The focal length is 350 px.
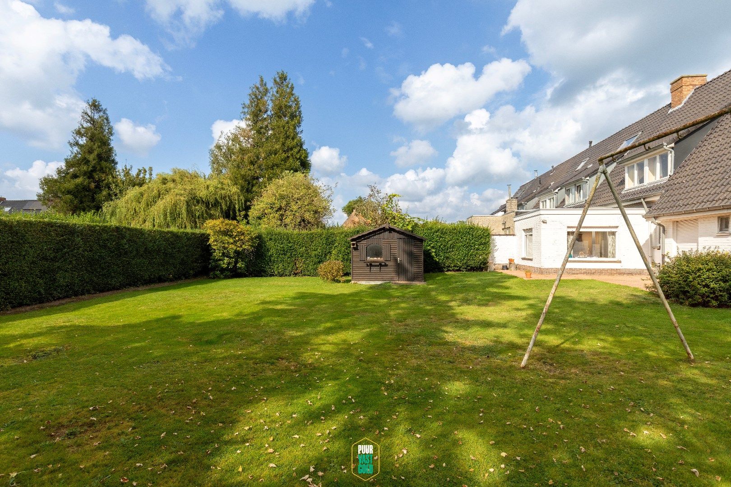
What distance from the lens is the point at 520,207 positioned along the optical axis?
36.8 metres

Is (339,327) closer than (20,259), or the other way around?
(339,327)

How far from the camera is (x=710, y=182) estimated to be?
1334cm

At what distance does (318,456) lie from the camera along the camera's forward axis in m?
3.31

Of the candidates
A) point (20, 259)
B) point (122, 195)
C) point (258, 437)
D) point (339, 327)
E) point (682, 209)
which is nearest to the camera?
point (258, 437)

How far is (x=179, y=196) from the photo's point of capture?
78.2ft

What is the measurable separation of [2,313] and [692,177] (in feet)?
82.6

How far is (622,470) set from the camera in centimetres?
308

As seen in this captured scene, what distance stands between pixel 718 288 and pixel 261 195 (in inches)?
1334

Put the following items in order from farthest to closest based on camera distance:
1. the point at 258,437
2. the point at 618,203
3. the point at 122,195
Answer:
1. the point at 122,195
2. the point at 618,203
3. the point at 258,437

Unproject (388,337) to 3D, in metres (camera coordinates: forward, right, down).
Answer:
(7.51, 0.50, 2.02)

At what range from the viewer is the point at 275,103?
40.3 meters

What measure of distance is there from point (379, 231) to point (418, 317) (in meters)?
8.43

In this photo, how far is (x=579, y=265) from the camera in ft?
61.6

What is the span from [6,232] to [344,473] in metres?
13.5

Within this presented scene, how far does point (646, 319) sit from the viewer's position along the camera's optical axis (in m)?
8.46

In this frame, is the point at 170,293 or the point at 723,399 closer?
the point at 723,399

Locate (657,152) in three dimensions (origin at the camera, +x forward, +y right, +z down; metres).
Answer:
(17.38, 14.61, -4.57)

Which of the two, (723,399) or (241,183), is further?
(241,183)

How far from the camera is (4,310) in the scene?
415 inches

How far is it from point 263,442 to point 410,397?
1912 millimetres

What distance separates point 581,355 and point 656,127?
68.4 ft

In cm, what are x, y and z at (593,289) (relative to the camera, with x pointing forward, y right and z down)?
(1314, 863, 175)
